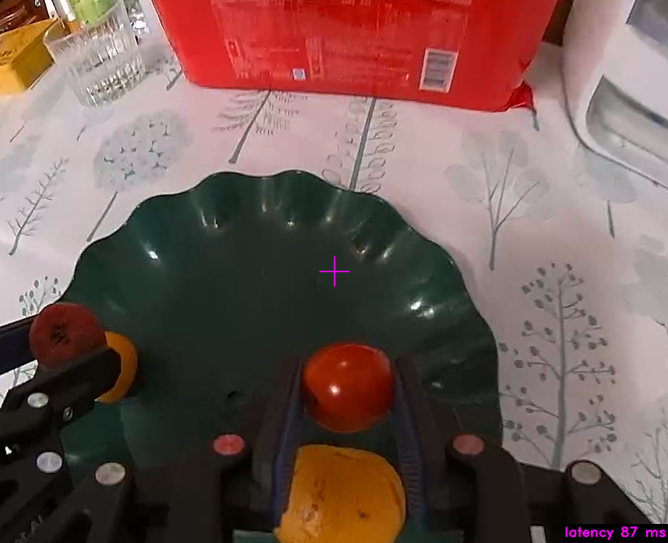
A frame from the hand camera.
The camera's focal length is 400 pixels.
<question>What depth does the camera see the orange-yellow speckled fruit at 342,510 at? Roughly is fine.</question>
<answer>0.12 m.</answer>
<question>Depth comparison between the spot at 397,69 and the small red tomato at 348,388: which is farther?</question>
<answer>The spot at 397,69.</answer>
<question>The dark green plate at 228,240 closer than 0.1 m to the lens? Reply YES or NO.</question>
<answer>NO.</answer>
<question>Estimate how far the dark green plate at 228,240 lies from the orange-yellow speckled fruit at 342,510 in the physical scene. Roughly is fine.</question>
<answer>0.15 m.</answer>
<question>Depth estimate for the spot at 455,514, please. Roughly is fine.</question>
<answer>0.06 m.</answer>
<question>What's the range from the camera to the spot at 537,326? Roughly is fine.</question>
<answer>0.20 m.</answer>
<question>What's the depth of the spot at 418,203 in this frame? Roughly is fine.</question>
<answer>0.24 m.</answer>
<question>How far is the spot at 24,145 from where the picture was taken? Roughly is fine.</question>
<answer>0.29 m.</answer>
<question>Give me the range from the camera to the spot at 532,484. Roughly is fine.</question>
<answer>0.06 m.</answer>
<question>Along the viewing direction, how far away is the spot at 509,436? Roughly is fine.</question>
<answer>0.17 m.</answer>
